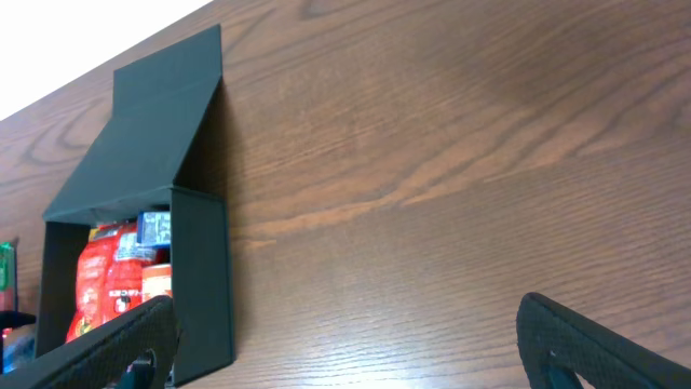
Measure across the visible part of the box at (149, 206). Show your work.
Physical span ~ 21.1 cm
Edge pixels: (46, 210), (224, 204)
Span in pixels = sqrt((224 - 46)**2 + (210 - 204)**2) = 178 px
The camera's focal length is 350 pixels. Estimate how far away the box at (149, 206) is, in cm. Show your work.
Distance from the camera = focal length * physical span / span in pixels = 350 * 21.1 / 178 = 41.5 cm
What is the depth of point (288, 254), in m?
0.368
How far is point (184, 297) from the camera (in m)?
0.330
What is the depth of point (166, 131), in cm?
41.1
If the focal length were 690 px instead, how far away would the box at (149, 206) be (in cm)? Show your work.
Distance from the camera = focal length * physical span / span in pixels = 690 * 21.1 / 178 = 81.8 cm
